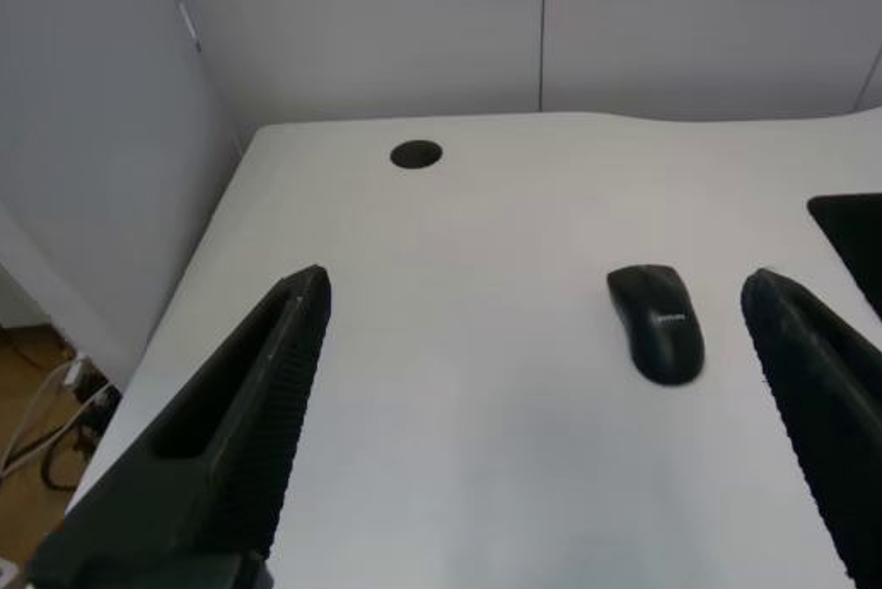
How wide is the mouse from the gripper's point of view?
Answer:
roughly 2.0 in
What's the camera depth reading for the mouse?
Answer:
roughly 16.7 in
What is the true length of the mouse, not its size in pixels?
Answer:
roughly 4.0 in
